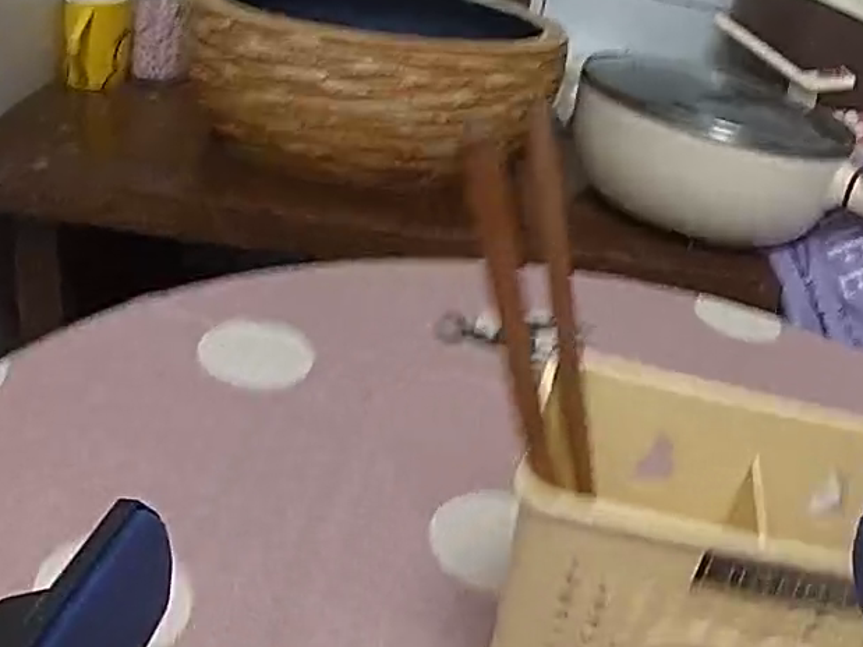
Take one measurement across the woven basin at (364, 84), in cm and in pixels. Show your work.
Physical span ≈ 31.9 cm
Opposite edges: (189, 58), (530, 107)
Span in pixels = sqrt((530 - 189)^2 + (107 - 58)^2) = 345 px
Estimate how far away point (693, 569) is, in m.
0.201
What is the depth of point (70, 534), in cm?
33.7
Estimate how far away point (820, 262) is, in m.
0.797
